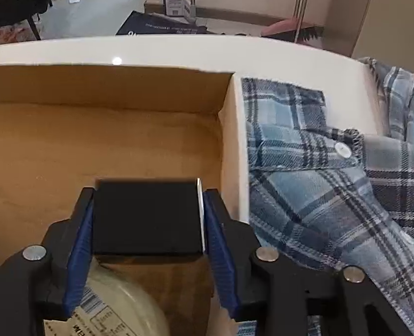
The z-distance from the camera to the flat black block at (148, 216) is 0.106m.
Measured from the camera, the surface at (307, 77) is 0.235m away.
The distance from the flat black block at (148, 216) to the surface at (363, 25) is 1.049m.
